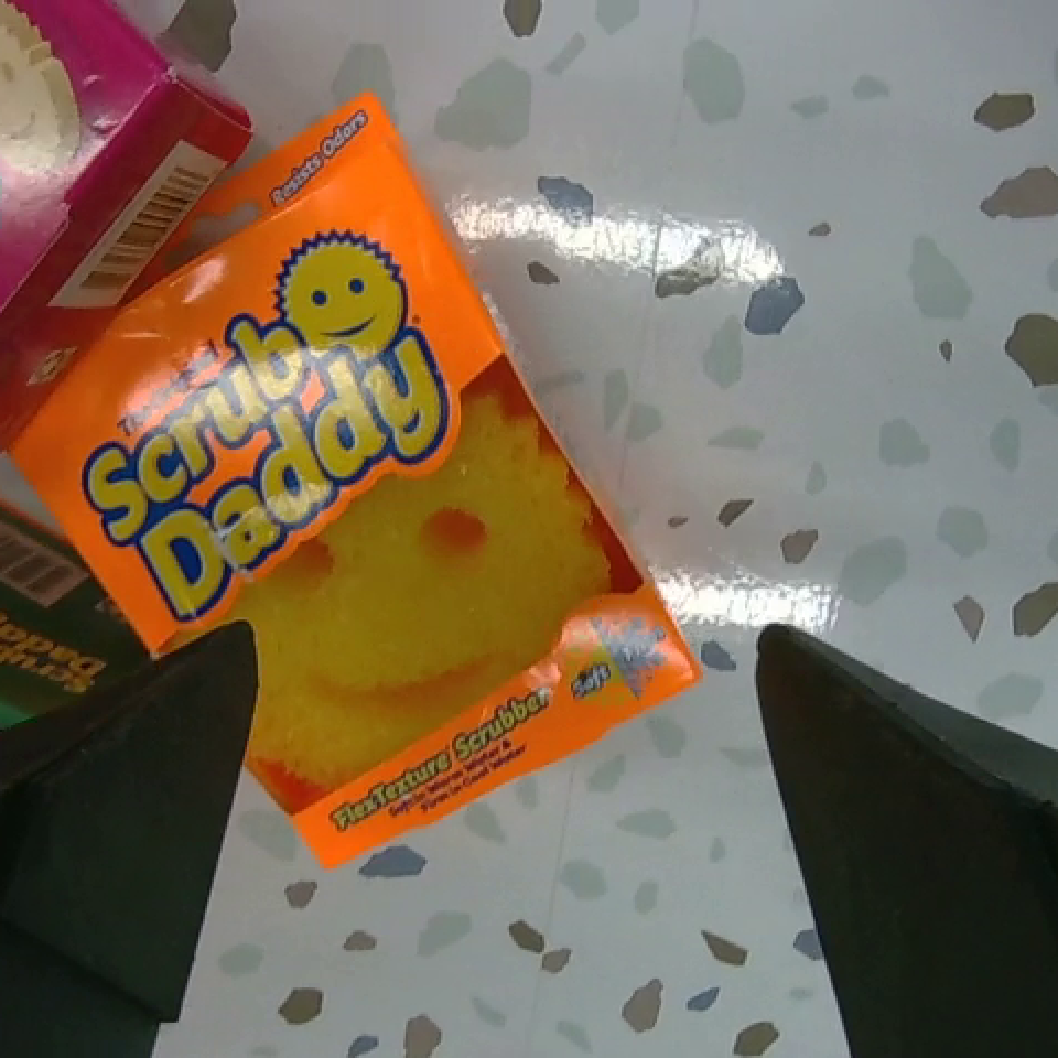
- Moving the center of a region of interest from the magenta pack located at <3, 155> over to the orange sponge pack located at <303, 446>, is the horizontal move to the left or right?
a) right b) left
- a)
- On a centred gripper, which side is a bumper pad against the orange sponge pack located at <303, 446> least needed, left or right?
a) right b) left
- a)
